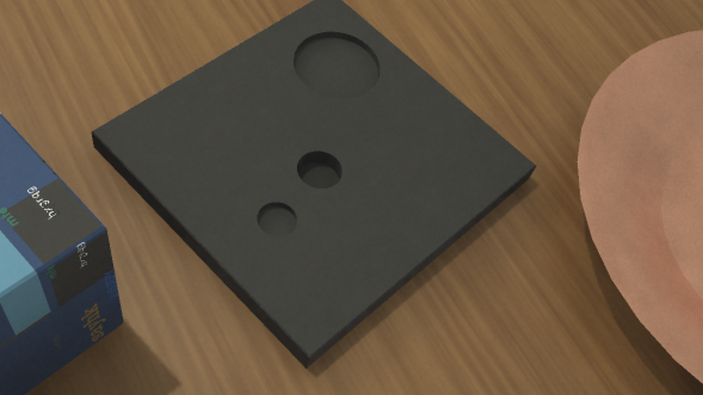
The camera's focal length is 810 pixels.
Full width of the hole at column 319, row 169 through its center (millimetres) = 17
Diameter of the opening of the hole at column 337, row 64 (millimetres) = 35
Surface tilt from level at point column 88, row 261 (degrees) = 90
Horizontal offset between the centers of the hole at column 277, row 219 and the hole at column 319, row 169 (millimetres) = 27
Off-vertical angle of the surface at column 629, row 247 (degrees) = 66
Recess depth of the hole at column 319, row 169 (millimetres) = 7
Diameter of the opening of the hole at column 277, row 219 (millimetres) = 14
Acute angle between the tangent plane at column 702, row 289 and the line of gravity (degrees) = 89
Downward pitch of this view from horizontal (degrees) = 55
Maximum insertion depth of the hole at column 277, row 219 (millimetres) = 3
